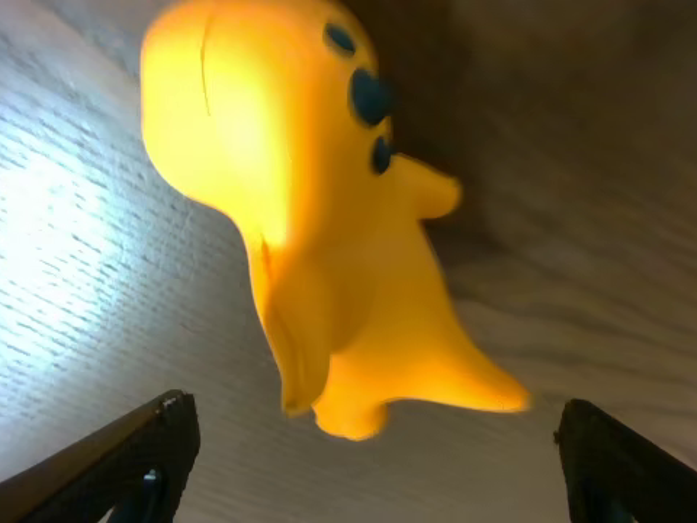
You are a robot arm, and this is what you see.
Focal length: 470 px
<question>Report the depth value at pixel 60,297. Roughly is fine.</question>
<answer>20cm</answer>
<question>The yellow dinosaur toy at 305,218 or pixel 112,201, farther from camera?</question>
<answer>pixel 112,201</answer>
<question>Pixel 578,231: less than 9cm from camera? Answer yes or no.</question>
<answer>no</answer>
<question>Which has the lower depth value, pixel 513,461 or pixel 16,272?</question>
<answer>pixel 16,272</answer>
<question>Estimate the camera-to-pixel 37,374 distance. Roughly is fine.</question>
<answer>21cm</answer>
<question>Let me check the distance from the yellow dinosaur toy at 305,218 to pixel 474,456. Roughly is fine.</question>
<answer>19cm</answer>
